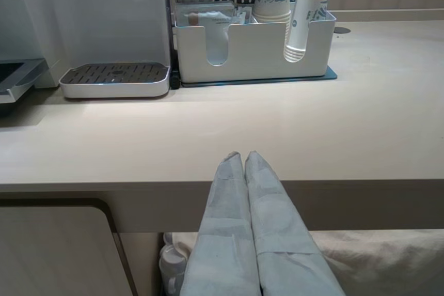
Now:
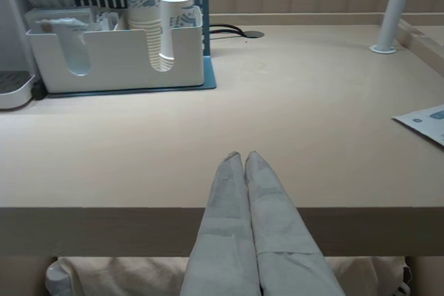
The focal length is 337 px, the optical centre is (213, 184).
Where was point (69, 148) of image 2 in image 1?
[234, 130]
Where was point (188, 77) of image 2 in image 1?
[312, 68]
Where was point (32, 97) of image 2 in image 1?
[170, 86]
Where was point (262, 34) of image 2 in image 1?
[347, 30]
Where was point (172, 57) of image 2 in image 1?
[303, 48]
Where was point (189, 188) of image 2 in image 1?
[369, 164]
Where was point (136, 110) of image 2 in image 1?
[274, 98]
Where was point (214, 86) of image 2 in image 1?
[335, 76]
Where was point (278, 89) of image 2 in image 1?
[395, 78]
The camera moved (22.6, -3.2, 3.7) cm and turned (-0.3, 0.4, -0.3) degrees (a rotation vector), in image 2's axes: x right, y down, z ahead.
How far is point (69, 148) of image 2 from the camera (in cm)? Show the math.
Same point in image 1: (234, 130)
Lens distortion: small
With the camera's turn undone = (234, 130) rotated by (0.3, -0.4, 0.3) degrees = (232, 128)
Parallax in x = 232 - 69 = 163 px
Pixels from centre = 232 - 213 = 19 px
Depth = (focal length * move right - pixels from centre * move ahead) / parallax = (337 * 22.6 - 19 * 3.7) / 163 = (7616.2 - 70.3) / 163 = 7545.9 / 163 = 46.3 cm
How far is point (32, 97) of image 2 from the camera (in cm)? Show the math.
Same point in image 1: (170, 86)
Lens distortion: small
With the camera's turn undone = (170, 86) rotated by (0.3, -0.4, 0.3) degrees = (168, 84)
Parallax in x = 168 - 32 = 136 px
Pixels from centre = 168 - 213 = -45 px
Depth = (focal length * move right - pixels from centre * move ahead) / parallax = (337 * 22.6 - (-45) * 3.7) / 136 = (7616.2 - (-166.5)) / 136 = 7782.7 / 136 = 57.2 cm
